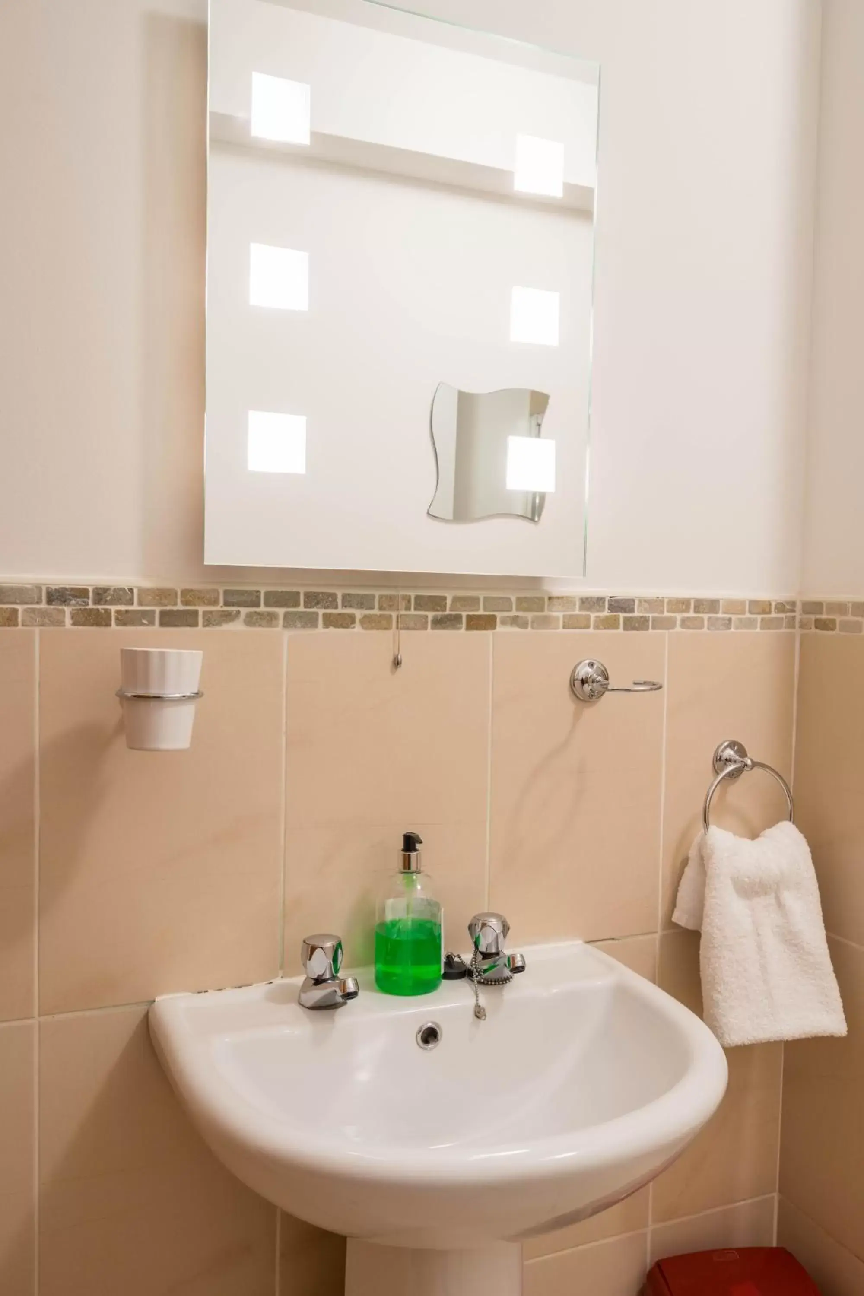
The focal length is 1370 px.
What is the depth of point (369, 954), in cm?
154.5
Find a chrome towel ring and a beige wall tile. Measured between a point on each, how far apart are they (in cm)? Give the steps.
Chrome towel ring: at (735, 769), depth ≈ 174.0 cm
Beige wall tile: at (157, 824), depth ≈ 144.1 cm
Gap in the image plane ≈ 67.6 cm
Depth gap = 174.0 - 144.1 = 29.9 cm
Distance = √(gap in the image plane² + depth gap²) = √(67.6² + 29.9²) = 73.9 cm
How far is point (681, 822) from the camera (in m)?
1.726
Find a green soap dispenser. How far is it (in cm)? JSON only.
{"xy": [408, 928], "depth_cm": 149.9}
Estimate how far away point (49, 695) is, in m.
1.392
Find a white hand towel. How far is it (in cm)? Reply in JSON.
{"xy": [760, 937], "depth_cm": 166.9}
